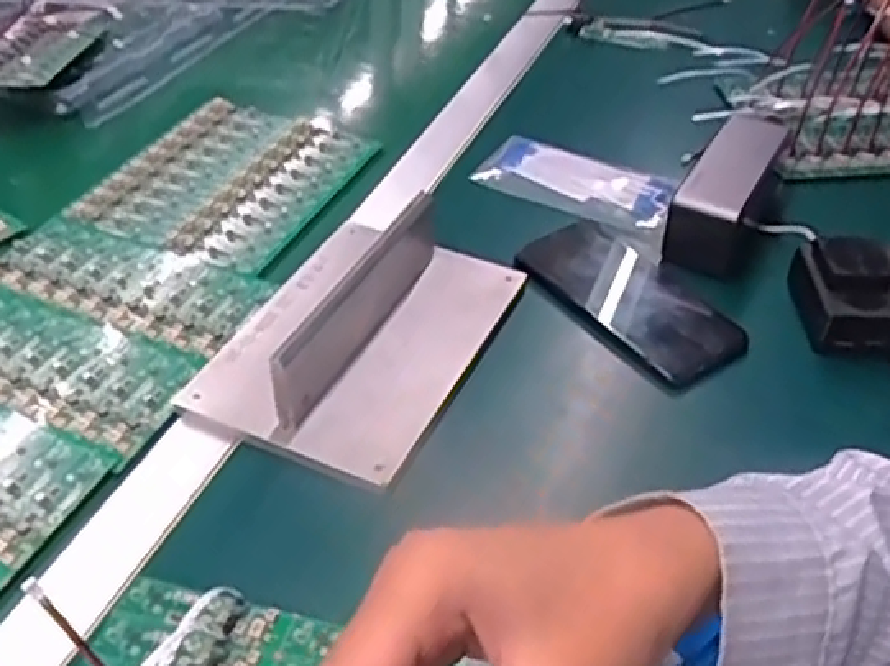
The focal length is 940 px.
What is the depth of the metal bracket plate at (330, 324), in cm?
56.2
